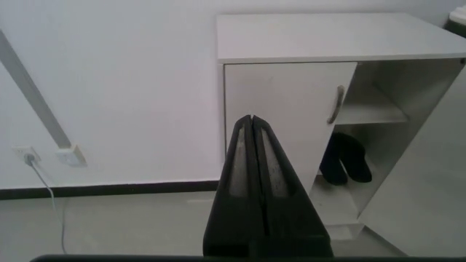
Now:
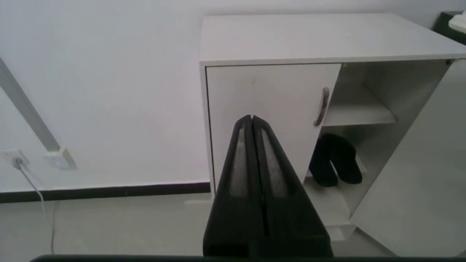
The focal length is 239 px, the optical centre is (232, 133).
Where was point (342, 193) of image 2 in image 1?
[350, 192]
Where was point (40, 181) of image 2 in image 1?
[51, 178]
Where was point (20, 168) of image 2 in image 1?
[31, 165]
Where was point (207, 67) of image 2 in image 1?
[225, 64]
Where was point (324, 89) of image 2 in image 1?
[339, 87]
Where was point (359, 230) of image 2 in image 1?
[367, 229]
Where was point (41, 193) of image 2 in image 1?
[51, 189]
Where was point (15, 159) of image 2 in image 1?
[27, 156]
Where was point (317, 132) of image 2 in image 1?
[330, 130]
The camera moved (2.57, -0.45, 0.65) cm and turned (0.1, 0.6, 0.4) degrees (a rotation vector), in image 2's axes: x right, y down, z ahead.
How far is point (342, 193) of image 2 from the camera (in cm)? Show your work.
In image 1: (350, 192)
Lens distortion: small
Corrected for the turn = (350, 192) rotated by (-0.1, -0.6, -0.4) degrees = (347, 191)
Shift in x = 347 − 342 = 5 px, too small to triangulate
Depth ≈ 94.9 cm
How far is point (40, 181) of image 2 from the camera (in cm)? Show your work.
In image 1: (51, 178)
Lens distortion: small
Corrected for the turn = (51, 178) rotated by (-0.1, -0.6, -0.4) degrees = (47, 180)
Shift in x = 47 − 40 = 7 px, too small to triangulate
Depth ≈ 100.8 cm
